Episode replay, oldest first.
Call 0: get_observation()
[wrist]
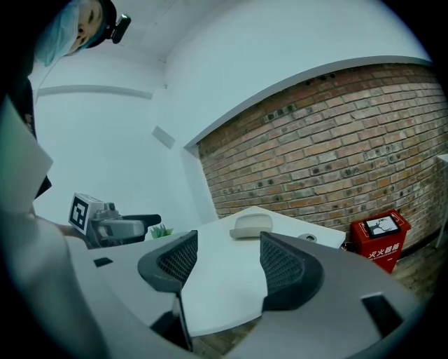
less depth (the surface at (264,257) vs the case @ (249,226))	the surface at (264,257)
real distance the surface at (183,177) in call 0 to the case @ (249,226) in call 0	73.0 centimeters
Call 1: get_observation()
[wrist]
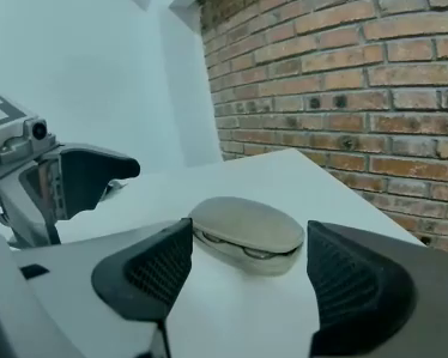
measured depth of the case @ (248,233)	21.2 centimeters
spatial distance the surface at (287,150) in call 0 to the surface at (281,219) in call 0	41.6 centimeters
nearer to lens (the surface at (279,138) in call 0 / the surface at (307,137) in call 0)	the surface at (307,137) in call 0
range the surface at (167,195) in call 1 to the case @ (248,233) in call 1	29.4 centimeters
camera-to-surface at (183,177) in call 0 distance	90.1 centimeters
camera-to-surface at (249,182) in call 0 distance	77.1 centimeters
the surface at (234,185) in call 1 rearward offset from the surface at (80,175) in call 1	23.8 centimeters
